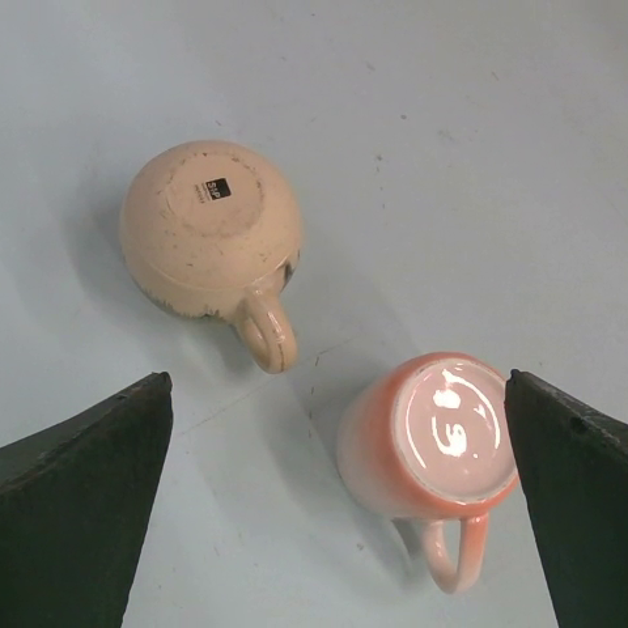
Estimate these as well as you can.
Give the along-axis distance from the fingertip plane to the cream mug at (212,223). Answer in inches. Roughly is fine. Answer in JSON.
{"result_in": 5}

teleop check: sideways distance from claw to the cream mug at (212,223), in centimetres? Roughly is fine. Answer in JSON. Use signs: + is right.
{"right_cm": -6}

